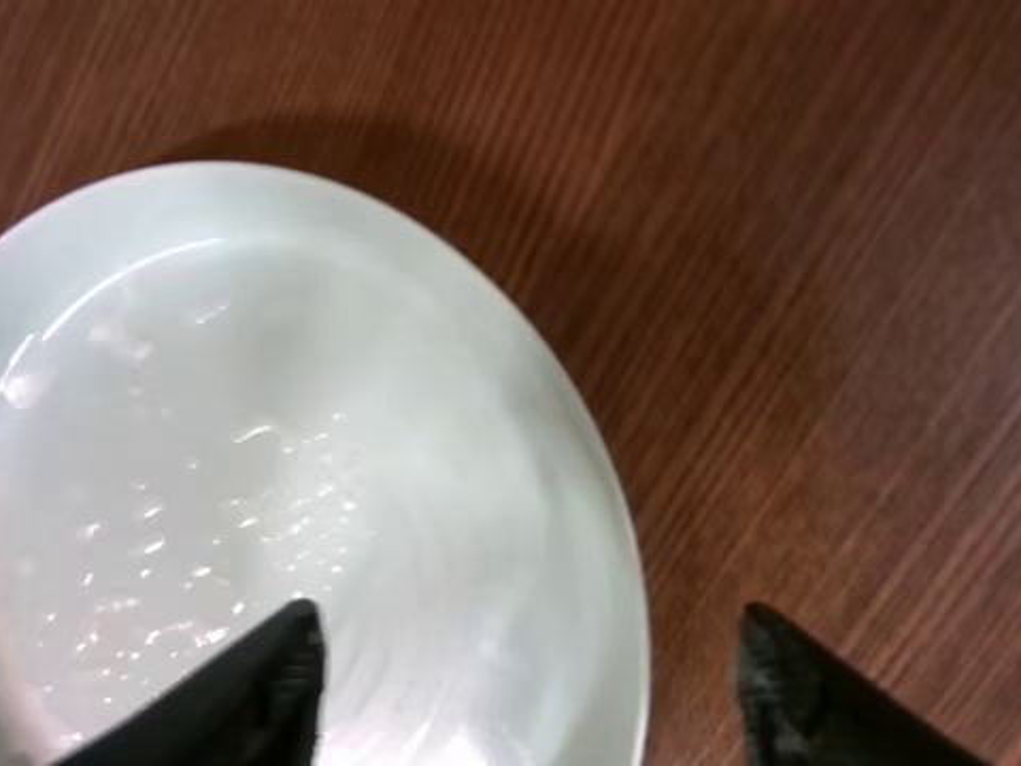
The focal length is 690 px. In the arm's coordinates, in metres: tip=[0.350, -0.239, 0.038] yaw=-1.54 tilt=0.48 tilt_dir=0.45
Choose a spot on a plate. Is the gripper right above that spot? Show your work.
Plate: pixel (230, 413)
Going straight down, the gripper lands at: (576, 557)
Error right in the image ≈ -0.082 m
Error up in the image ≈ 0.028 m
Image right, in the arm's axes = (cos(yaw), sin(yaw)) = (cos(-1.54), sin(-1.54)) = (0.031, -1.000)
Image up, in the arm's axes = (-sin(yaw), cos(yaw)) = (1.000, 0.031)
Move = error right × image right + error up × image up = -0.082 × (0.031, -1.000) + 0.028 × (1.000, 0.031) = (0.025, 0.083) m
New position = tip + move = (0.350, -0.239) + (0.025, 0.083) = (0.375, -0.156) m
Distance to move = √(0.025² + 0.083²) = 0.087 m
Lined up (within 0.02 m)? 0.087 ≥ 0.02, so no
